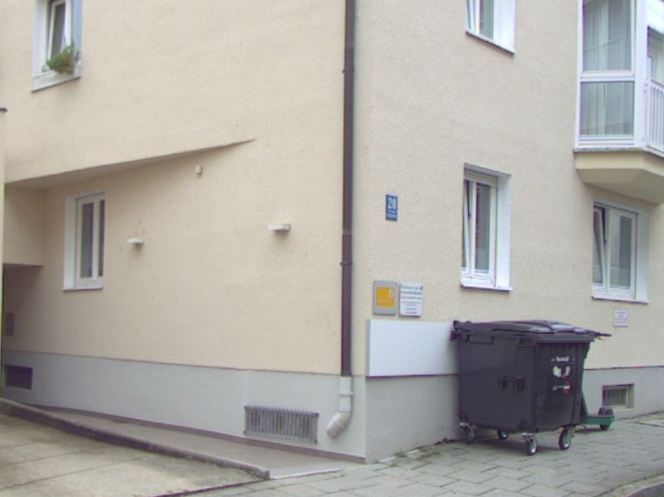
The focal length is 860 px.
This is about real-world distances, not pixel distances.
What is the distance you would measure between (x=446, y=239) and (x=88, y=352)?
17.4 feet

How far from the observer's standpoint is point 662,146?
41.9ft

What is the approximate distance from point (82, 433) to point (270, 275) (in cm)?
266

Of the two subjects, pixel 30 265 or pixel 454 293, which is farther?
pixel 30 265

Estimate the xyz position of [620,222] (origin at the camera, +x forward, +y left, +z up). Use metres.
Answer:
(14.00, -4.18, 0.33)

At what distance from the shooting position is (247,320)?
9.73m

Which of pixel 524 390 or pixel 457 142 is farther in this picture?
pixel 457 142

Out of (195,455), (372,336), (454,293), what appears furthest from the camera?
(454,293)

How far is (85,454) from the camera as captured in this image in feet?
25.5

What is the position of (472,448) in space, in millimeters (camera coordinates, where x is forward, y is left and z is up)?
(9388, -1443, -2037)

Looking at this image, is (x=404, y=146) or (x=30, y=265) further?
(x=30, y=265)

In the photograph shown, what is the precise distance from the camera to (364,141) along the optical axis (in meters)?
9.00

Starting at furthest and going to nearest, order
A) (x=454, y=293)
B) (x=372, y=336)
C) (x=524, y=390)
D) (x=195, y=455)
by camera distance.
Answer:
(x=454, y=293)
(x=524, y=390)
(x=372, y=336)
(x=195, y=455)

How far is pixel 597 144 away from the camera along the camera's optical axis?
42.1ft

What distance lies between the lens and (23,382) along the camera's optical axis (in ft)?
44.0

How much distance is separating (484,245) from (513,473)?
14.1ft

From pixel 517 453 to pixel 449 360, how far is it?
1.20 m

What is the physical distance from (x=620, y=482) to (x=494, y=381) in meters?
1.76

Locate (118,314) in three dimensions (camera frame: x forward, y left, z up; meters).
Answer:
(11.47, 2.90, -0.86)

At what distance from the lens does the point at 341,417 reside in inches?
344

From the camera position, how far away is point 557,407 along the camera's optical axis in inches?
373

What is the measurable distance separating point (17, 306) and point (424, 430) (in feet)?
24.4

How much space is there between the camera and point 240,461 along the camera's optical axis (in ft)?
25.2
